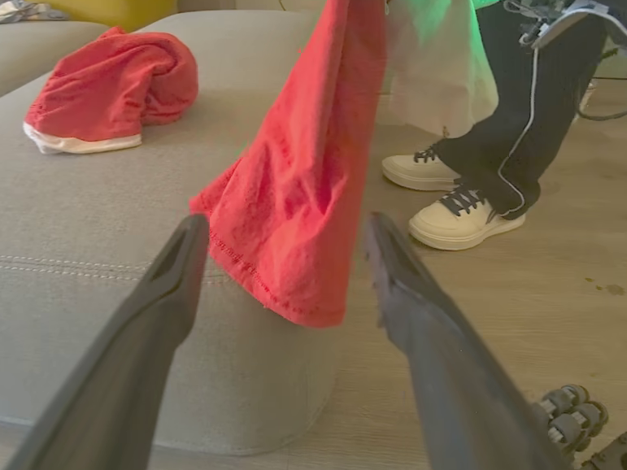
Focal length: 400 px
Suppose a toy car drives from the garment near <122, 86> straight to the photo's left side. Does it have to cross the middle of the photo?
No.
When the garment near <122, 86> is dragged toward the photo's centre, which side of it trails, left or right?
Left.
